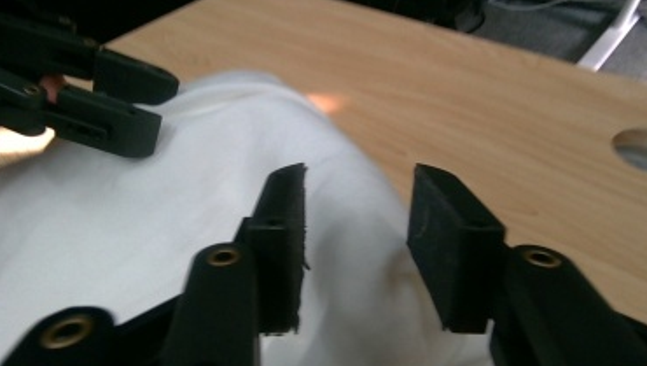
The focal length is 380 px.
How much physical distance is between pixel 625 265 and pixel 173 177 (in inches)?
9.99

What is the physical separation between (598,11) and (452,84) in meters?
1.786

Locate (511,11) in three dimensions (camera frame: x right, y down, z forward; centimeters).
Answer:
(84.9, -77.5, 170.6)

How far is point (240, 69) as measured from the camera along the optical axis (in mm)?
402

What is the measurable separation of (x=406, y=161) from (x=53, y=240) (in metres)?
0.227

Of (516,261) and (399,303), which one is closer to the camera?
(516,261)

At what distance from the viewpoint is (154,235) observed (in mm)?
182

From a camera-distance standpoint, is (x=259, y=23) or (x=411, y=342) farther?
(x=259, y=23)

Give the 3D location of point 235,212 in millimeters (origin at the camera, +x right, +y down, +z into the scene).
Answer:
(-41, 14, 175)

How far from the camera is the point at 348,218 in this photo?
13.5cm

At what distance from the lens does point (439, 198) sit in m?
0.085

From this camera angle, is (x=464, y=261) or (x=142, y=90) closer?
(x=464, y=261)

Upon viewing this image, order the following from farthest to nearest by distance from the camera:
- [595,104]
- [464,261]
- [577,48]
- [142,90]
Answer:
[577,48] > [595,104] > [142,90] > [464,261]

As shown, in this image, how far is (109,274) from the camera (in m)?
0.180

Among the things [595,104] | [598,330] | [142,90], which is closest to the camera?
[598,330]

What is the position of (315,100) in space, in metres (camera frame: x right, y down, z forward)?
(-0.007, -0.076, 0.351)

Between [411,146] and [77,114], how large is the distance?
223 millimetres

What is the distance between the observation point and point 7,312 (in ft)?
0.596

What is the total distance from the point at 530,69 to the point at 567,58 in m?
1.337

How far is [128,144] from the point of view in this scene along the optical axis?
0.170m

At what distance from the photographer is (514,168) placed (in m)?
0.274

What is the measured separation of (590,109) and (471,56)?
0.385ft

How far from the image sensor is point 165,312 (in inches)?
2.57
